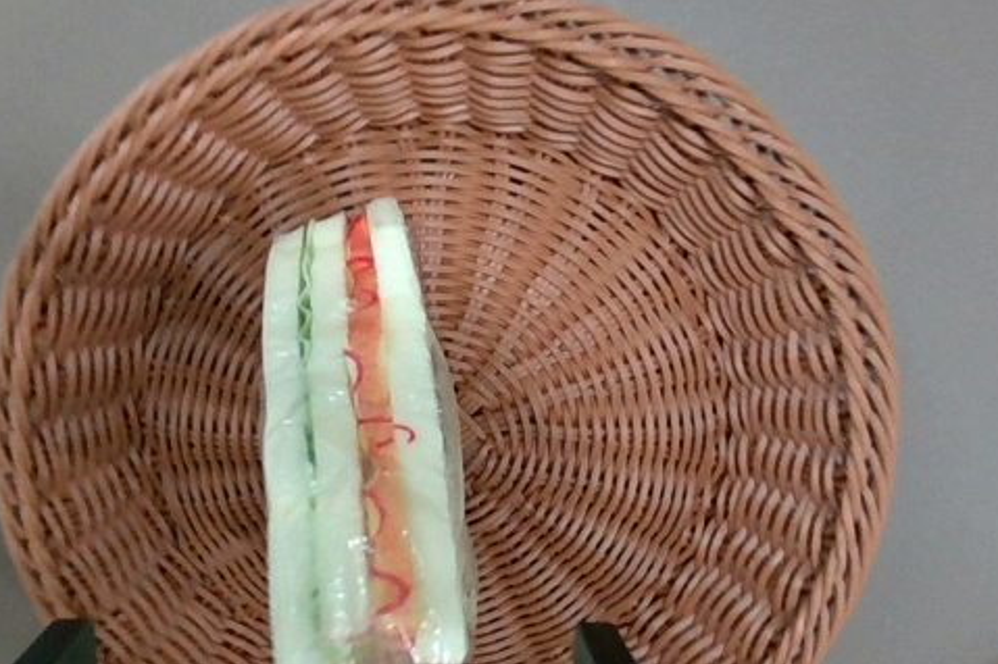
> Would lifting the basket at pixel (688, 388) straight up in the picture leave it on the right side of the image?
yes
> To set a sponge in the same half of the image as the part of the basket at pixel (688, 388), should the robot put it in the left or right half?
right
